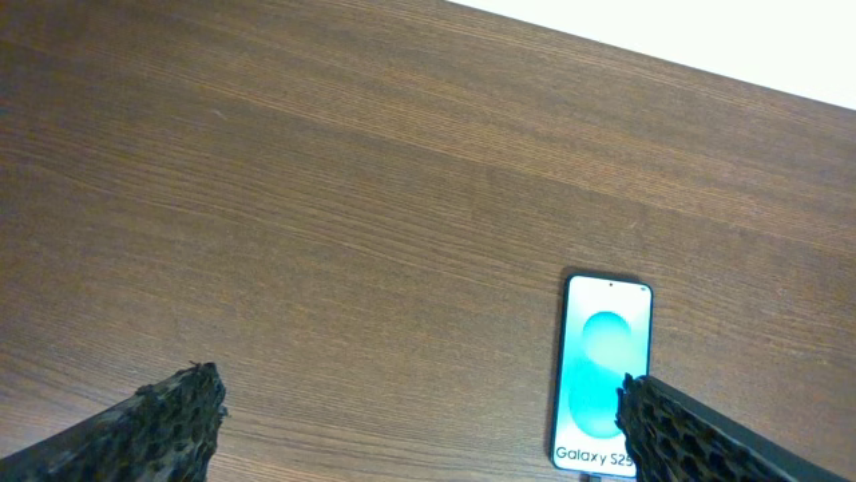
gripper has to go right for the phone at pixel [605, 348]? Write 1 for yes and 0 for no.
1
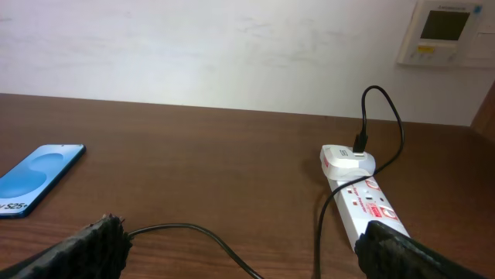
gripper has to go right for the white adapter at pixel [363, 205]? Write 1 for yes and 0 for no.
1
